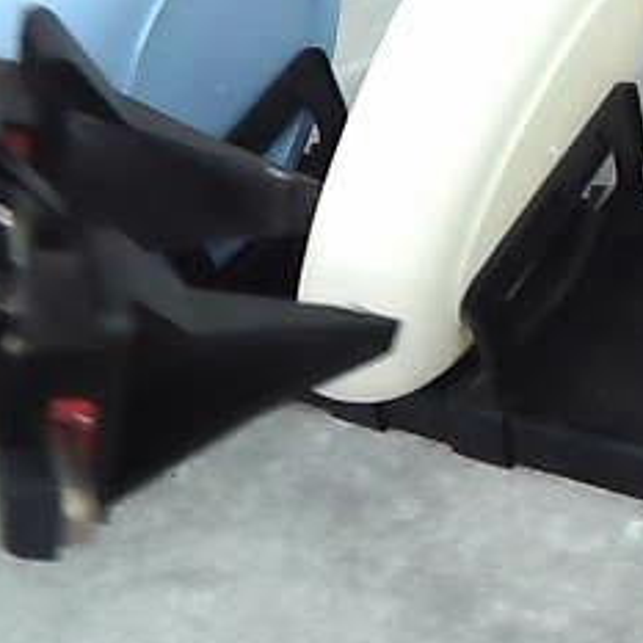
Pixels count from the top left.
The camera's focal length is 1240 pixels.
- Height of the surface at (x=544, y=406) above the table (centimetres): 1.7
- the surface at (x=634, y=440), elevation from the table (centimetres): 1.7
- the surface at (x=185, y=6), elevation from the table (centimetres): 13.6
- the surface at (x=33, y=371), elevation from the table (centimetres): 16.3
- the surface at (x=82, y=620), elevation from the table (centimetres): 0.0
